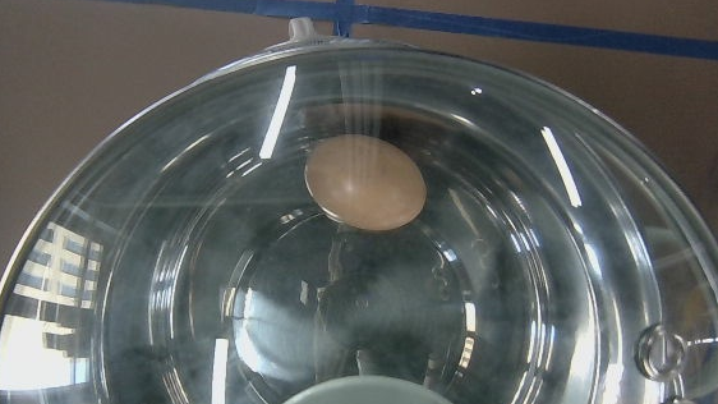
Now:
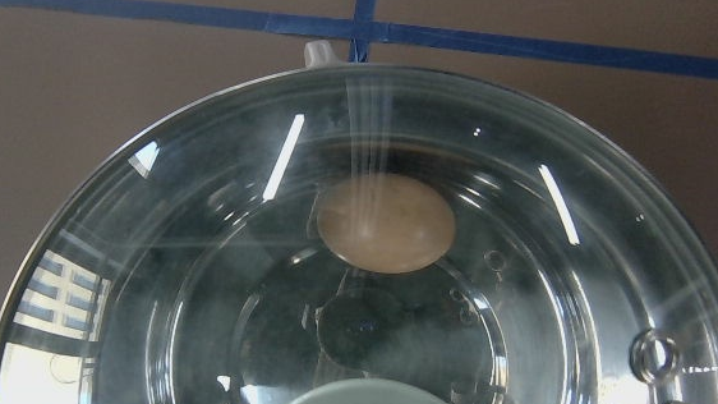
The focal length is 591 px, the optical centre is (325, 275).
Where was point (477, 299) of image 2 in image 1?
[449, 254]
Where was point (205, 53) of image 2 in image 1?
[200, 34]
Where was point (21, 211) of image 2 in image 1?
[31, 182]
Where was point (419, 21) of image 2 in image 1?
[396, 3]
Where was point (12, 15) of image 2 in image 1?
[21, 1]
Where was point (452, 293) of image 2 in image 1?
[427, 249]
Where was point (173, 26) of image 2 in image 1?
[170, 9]
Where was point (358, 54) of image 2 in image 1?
[341, 32]
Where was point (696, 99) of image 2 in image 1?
[649, 73]
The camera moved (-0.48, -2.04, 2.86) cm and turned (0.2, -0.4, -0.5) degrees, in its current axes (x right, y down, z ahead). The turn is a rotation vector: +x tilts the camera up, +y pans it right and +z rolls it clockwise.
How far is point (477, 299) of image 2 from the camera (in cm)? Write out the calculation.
In image 1: (449, 254)
Lens distortion: small
Without the rotation = (449, 254) rotated by (-0.2, 0.4, 0.5) degrees = (453, 257)
Shift in y = 257 - 299 = -42 px
Pixels from centre = 257 - 275 = -18 px
Depth = (focal length × move down - pixels from centre × move ahead) / shift = (591 × (-2.04) - (-18) × 2.86) / (-42) = (-1205.64 - (-51.48)) / (-42) = -1154.16 / (-42) = 27.5 cm
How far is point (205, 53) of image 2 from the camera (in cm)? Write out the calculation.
In image 1: (200, 34)
Lens distortion: small
Without the rotation = (200, 34) rotated by (-0.2, 0.4, 0.5) degrees = (207, 36)
Shift in y = 36 - 53 = -17 px
Pixels from centre = 36 - 275 = -239 px
Depth = (focal length × move down - pixels from centre × move ahead) / shift = (591 × (-2.04) - (-239) × 2.86) / (-17) = (-1205.64 - (-683.54)) / (-17) = -522.1 / (-17) = 30.7 cm
